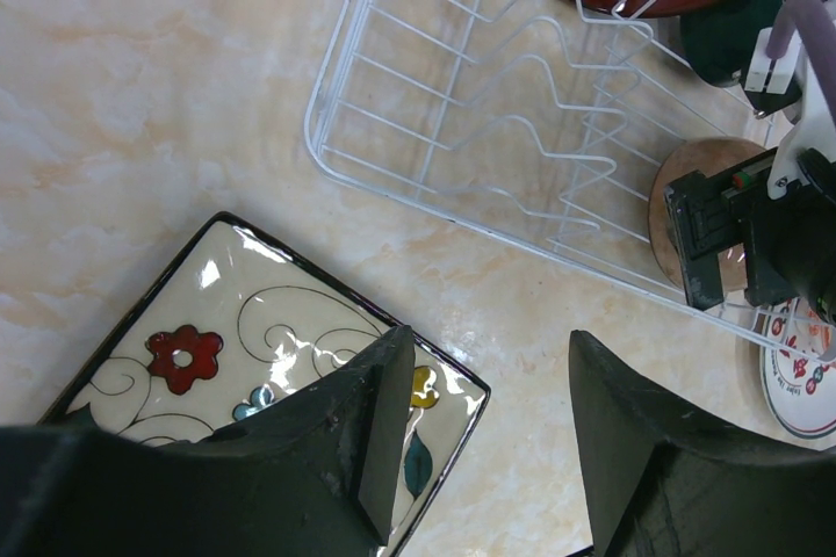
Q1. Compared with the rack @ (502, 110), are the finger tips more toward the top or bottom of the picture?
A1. The finger tips are nearer the bottom of the picture than the rack @ (502, 110).

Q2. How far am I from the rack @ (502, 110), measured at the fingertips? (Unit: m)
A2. Around 0.258 metres, I'd say.

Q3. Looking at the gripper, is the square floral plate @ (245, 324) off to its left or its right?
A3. The square floral plate? left.

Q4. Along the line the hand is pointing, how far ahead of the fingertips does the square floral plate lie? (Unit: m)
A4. 0.085 metres from the fingertips.

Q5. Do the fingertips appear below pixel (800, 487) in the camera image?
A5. No.

